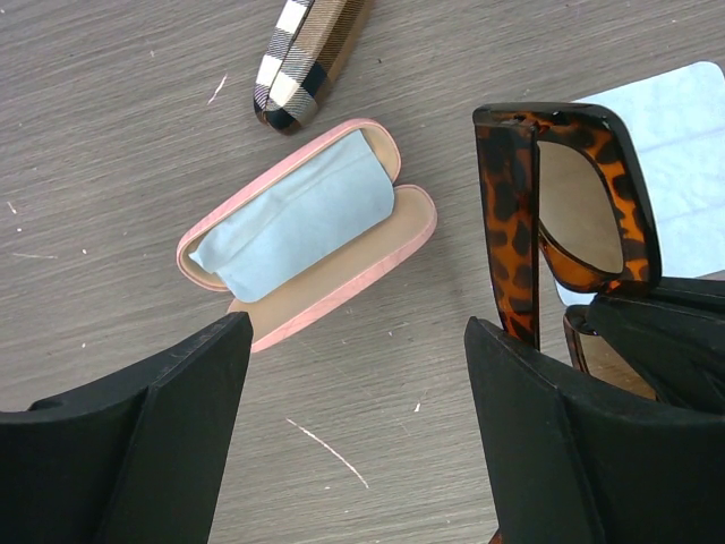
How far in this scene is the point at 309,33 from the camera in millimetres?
249

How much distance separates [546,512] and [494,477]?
3.4 centimetres

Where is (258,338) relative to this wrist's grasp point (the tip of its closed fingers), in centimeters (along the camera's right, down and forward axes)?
(-6.2, 2.3, 12.6)

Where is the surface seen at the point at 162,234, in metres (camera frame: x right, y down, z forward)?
(-0.149, -0.030, 0.330)

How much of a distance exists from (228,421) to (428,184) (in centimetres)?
22.6

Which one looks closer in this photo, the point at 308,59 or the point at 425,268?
the point at 308,59

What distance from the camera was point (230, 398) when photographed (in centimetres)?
12.8

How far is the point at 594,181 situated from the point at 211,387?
0.345 ft

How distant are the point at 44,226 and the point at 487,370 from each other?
0.358 m

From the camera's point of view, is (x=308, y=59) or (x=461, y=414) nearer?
(x=308, y=59)

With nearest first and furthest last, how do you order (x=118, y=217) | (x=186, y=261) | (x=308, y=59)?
1. (x=308, y=59)
2. (x=186, y=261)
3. (x=118, y=217)

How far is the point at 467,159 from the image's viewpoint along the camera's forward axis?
30.5 cm

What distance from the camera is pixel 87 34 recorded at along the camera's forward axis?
323mm

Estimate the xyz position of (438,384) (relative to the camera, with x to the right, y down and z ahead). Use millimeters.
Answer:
(55, 80, 320)

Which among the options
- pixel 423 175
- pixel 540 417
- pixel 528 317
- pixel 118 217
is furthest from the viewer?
pixel 118 217

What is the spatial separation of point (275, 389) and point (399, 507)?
0.419 feet

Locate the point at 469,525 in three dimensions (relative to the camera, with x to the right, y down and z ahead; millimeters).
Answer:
(79, 186, 326)

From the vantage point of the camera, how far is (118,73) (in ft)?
1.059

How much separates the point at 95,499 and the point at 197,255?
228mm

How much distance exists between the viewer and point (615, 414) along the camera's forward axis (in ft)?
0.229

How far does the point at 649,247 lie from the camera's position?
0.347 ft

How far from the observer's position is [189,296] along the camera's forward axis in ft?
1.089

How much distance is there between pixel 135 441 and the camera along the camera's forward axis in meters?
0.075

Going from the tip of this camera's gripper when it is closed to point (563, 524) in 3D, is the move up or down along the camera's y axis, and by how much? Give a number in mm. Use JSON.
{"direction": "down", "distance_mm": 28}

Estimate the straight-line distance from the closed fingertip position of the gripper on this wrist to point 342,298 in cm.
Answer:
12.2

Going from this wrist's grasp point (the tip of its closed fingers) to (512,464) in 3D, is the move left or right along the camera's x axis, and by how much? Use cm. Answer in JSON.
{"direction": "right", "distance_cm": 3.7}

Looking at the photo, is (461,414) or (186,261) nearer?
(186,261)
